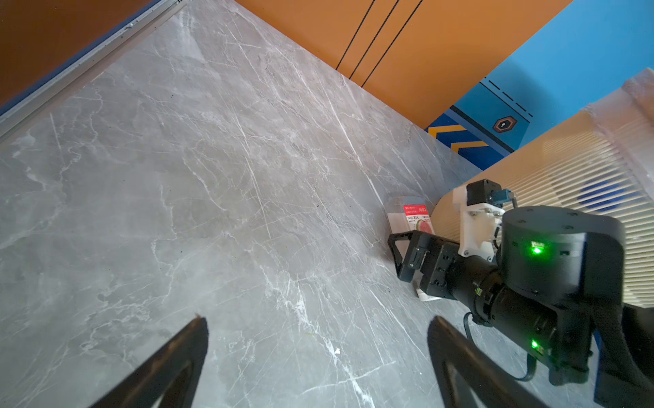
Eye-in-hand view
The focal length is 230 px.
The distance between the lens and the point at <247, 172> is 0.33 metres.
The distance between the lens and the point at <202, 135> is 0.32 metres.
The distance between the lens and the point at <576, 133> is 0.28 metres.
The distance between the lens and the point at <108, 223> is 0.24 metres.
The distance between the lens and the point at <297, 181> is 0.36 metres.
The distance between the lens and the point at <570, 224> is 0.17 metres.
